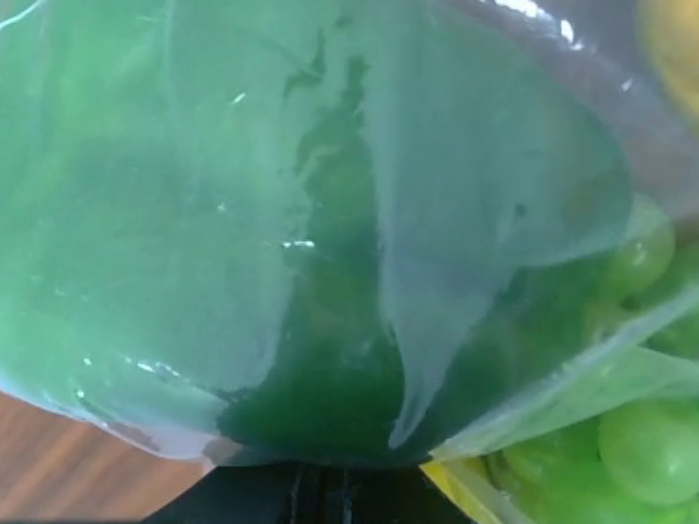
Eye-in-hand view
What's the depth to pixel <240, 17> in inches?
In camera coordinates, pixel <240, 17> has a depth of 3.9 inches.
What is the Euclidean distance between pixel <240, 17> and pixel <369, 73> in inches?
Going straight from pixel <240, 17> to pixel <369, 73> covers 0.8 inches.
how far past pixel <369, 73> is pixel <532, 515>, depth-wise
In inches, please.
Relative to pixel <369, 73>, pixel <532, 515> is further back by 1.1 inches.
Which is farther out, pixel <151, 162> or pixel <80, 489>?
Comparing pixel <80, 489> and pixel <151, 162>, the more distant object is pixel <80, 489>.
